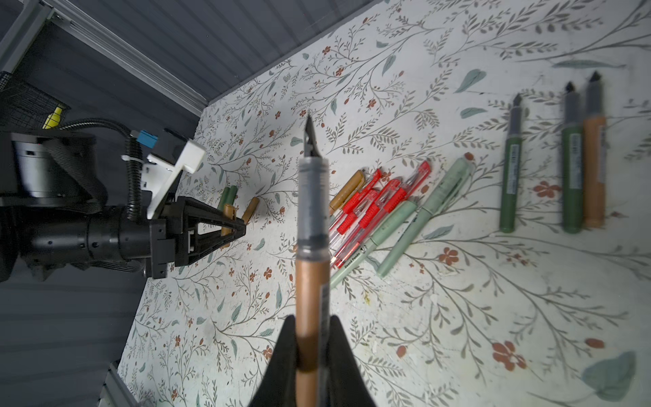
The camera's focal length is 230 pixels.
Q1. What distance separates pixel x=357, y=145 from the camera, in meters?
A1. 0.319 meters

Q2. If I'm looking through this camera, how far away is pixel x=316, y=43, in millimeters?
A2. 458 millimeters

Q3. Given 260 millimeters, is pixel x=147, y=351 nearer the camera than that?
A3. no

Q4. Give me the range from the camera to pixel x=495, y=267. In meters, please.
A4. 0.192 meters

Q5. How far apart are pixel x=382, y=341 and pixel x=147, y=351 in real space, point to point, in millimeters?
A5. 525 millimeters

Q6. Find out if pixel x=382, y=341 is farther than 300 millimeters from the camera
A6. no

